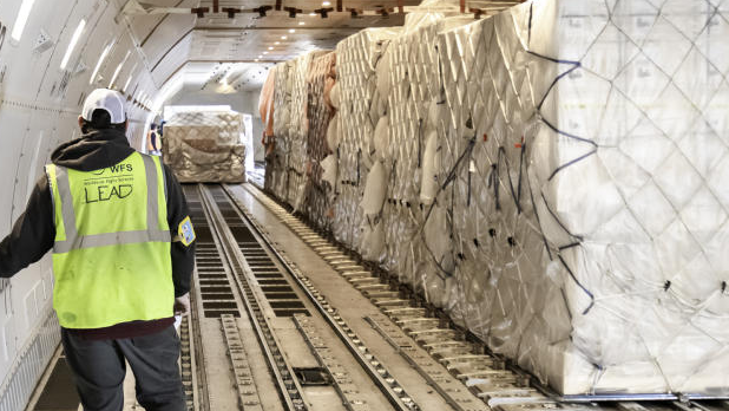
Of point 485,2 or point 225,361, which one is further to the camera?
point 485,2

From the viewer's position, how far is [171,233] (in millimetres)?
4040

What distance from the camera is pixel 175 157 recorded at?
2417 centimetres

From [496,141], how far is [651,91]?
4.12 feet

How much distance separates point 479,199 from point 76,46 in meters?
3.09

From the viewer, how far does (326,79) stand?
13.3m

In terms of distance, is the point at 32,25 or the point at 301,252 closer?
the point at 32,25

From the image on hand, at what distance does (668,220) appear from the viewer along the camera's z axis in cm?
562

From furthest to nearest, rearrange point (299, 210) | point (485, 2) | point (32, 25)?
1. point (299, 210)
2. point (485, 2)
3. point (32, 25)

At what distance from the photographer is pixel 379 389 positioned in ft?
20.3

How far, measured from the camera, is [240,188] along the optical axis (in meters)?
22.8

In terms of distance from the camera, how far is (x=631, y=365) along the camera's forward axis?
18.7ft

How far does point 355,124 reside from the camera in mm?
11199

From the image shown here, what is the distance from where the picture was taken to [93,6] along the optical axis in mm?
6738

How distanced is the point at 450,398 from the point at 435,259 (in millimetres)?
2412

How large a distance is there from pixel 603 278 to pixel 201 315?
4.02m

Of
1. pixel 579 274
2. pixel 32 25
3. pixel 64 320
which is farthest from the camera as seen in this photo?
pixel 579 274

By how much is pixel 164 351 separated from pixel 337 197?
868 cm

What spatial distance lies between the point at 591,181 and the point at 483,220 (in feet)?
4.75

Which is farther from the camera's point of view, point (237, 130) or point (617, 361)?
point (237, 130)

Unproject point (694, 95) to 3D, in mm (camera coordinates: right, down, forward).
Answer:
(1916, -639, 5630)

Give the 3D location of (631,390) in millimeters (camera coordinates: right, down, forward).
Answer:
(1606, 1111, 5723)

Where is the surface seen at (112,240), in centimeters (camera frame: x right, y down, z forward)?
(-102, 14, 381)
